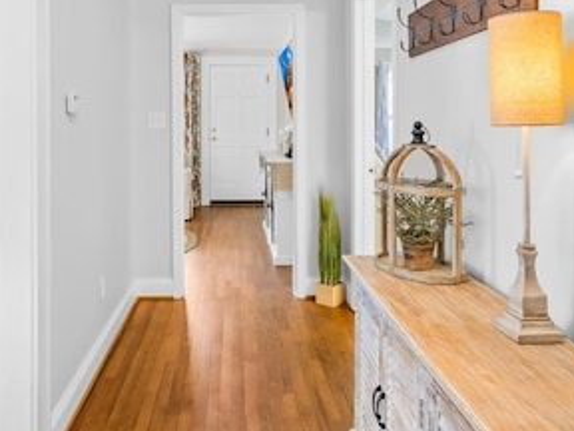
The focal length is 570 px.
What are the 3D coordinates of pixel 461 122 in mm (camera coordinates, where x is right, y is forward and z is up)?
(620, 2068, 343)

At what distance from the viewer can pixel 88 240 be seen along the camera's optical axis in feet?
9.04

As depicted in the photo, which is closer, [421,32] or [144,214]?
[421,32]

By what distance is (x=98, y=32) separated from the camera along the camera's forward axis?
2843mm

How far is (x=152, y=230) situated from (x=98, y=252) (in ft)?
3.74

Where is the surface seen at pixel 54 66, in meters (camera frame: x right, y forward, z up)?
(-0.90, 2.10, 0.58)

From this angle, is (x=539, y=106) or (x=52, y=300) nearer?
(x=539, y=106)

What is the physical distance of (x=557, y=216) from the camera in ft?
4.97

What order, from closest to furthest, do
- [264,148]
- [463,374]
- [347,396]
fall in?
[463,374], [347,396], [264,148]

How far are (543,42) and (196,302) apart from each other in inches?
126

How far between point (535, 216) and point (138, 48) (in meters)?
3.13

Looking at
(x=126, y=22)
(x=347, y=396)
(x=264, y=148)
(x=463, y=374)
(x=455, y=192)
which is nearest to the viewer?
(x=463, y=374)

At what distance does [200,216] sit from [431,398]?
6589 millimetres

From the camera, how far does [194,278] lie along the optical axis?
186 inches

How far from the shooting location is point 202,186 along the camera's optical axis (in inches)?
333

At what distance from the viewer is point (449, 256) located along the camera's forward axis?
82.9 inches

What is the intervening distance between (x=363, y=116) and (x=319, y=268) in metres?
1.10

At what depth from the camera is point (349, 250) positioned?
161 inches

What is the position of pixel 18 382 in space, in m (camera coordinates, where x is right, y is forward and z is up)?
(-0.92, 1.99, -0.55)

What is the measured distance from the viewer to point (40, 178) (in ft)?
6.43

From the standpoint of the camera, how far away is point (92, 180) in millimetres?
2802

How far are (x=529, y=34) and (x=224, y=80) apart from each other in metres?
7.50

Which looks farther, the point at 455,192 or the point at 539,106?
the point at 455,192
